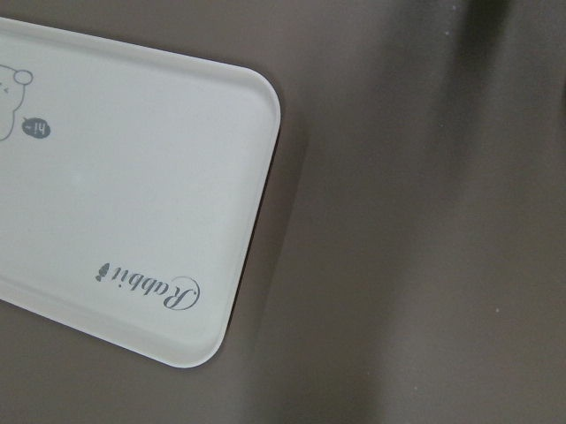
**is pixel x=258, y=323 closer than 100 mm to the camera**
No.

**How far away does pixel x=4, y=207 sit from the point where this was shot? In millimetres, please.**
348 mm.

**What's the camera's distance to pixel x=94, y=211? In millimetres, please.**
330 mm.

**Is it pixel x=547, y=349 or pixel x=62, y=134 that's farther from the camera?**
Pixel x=62, y=134.

